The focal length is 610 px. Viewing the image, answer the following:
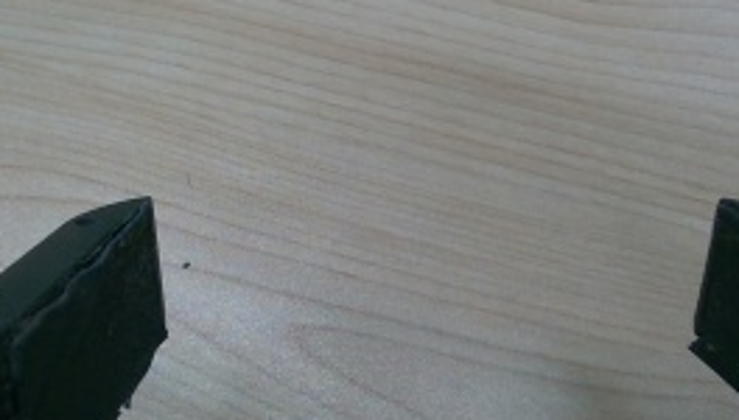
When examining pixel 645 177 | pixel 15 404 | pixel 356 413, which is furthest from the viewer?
pixel 645 177

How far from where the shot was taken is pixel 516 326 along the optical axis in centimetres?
12.5

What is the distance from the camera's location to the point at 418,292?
13.0cm

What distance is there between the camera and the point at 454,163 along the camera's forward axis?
0.476ft

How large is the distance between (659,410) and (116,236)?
0.102 metres

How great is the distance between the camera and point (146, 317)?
9.1cm

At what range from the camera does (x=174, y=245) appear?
0.137 meters

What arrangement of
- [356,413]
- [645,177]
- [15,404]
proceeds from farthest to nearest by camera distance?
[645,177], [356,413], [15,404]

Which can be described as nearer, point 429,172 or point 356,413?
point 356,413

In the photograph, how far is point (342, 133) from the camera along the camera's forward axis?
0.493ft

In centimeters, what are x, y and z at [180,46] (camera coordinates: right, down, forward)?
(-5.2, -4.5, 16.6)

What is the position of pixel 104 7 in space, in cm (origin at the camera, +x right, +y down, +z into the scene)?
(-7.7, -5.9, 17.5)

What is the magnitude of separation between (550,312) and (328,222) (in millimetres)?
51

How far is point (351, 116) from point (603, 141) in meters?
0.062

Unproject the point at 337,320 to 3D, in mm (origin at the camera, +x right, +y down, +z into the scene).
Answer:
(-7, 23, 127)

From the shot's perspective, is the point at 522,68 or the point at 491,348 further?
the point at 522,68

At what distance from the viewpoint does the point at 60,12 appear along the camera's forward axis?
0.571 ft

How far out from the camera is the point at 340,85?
6.22 inches

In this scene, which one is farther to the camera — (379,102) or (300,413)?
(379,102)

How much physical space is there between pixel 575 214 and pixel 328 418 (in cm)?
7.0

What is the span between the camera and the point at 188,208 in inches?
5.55

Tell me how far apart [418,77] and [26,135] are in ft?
0.330
